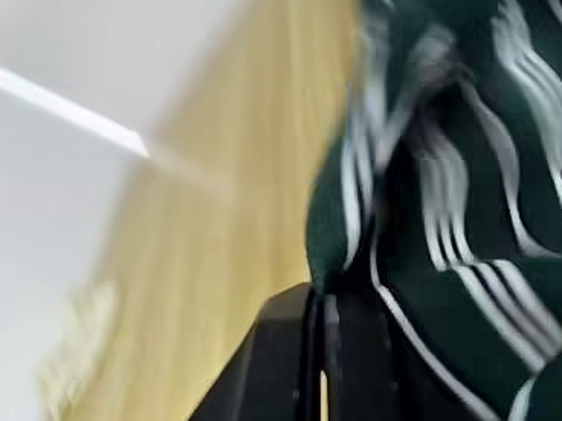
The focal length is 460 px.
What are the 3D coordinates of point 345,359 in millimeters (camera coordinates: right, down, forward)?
(10, 23, 69)

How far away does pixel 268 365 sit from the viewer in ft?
0.22

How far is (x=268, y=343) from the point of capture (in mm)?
72

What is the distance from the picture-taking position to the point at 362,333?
0.241ft

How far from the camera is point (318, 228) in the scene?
9.5 centimetres

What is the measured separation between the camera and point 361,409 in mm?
61

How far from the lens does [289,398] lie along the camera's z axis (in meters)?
0.06

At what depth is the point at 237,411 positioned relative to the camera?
62mm

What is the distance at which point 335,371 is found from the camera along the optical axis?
0.219 feet

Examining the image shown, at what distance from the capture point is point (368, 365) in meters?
0.07
